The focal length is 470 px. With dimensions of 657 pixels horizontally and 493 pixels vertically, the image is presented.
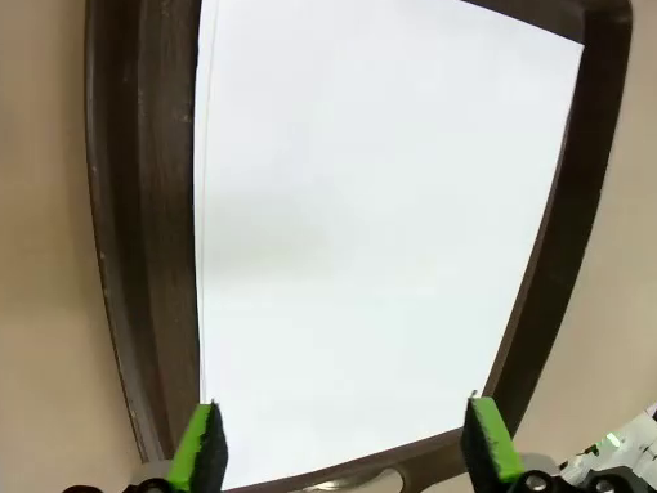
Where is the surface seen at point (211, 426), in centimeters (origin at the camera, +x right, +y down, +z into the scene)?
(-3.6, 5.5, 13.1)

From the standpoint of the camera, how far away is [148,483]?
0.096 meters

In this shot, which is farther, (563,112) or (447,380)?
(447,380)

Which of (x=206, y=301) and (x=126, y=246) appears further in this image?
(x=206, y=301)

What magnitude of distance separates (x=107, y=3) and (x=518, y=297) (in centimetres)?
30.3

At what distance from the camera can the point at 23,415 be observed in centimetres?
20.5

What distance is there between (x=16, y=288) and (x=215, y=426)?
4.89 inches

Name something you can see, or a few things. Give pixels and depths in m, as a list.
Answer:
- paper [372, 215]: 0.234 m

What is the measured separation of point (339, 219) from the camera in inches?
8.92

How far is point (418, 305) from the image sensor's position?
0.273 m

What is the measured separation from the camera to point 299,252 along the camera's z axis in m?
0.225

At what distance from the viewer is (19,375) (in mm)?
196

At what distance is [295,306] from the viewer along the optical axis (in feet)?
0.778

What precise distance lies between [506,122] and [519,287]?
0.122 meters

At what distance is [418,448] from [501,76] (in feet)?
0.922

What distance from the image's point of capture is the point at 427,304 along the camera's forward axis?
27.6 centimetres

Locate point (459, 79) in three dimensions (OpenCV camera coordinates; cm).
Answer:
(6.6, -8.6, 22.0)

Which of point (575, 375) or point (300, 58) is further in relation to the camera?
point (575, 375)
